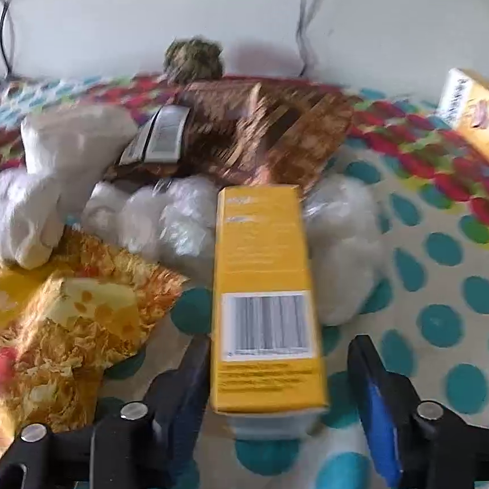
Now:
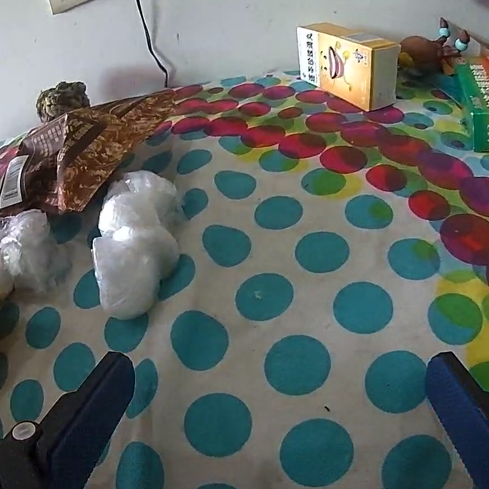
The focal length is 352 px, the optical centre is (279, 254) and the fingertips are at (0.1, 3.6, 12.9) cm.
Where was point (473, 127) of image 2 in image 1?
out of view
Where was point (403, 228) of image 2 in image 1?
out of view
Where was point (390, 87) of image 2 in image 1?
out of view
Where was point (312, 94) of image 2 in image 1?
[449, 134]
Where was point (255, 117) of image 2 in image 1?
[406, 143]
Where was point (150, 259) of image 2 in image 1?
[370, 274]
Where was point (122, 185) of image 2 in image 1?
[334, 187]
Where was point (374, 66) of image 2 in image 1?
out of view
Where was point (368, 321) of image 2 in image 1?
out of view
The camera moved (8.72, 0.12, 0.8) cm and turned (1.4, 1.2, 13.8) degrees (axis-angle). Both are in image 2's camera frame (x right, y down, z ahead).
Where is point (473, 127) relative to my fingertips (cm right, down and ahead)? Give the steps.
Same point in image 1: out of view, so can't triangulate
Depth ≈ 18.5 cm
Right of the camera ≈ 12.1 cm
Down from the camera ≈ -7.9 cm
Offset = (right, down, depth) − fingertips = (12.1, -7.9, 18.5) − (0.1, 3.6, 12.9) = (12.0, -11.5, 5.6) cm
If I closed now, would that point be between the fingertips? no
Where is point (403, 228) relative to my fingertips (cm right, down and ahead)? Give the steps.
Same point in image 1: out of view, so can't triangulate
Depth ≈ 16.3 cm
Right of the camera ≈ 6.0 cm
Down from the camera ≈ -1.3 cm
Offset = (right, down, depth) − fingertips = (6.0, -1.3, 16.3) − (0.1, 3.6, 12.9) = (5.9, -4.9, 3.4) cm
If I closed now, would that point be between the fingertips? no
